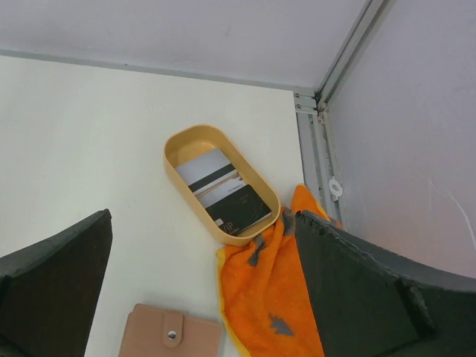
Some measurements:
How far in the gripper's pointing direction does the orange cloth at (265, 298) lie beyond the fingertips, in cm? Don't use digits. Five centimetres
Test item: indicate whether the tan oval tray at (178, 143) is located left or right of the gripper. Left
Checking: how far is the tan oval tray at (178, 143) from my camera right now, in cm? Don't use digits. Fifty centimetres
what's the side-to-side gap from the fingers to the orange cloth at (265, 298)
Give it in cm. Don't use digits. Seven centimetres to the right
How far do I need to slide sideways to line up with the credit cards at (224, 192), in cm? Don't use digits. Three centimetres to the right
